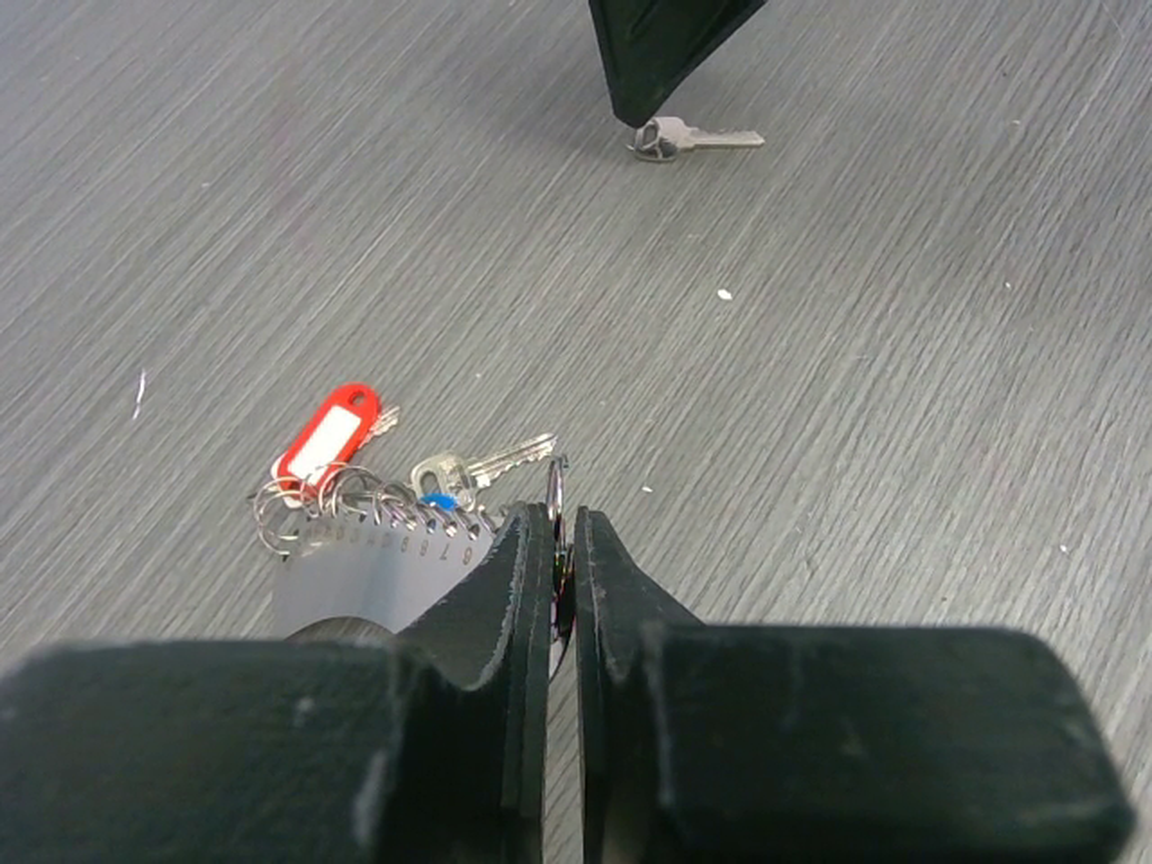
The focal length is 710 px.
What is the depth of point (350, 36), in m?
0.361
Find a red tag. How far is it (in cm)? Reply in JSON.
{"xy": [337, 427], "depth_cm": 26.2}
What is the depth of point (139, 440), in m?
0.280
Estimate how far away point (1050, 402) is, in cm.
22.4
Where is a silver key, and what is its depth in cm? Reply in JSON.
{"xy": [666, 135], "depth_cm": 29.4}
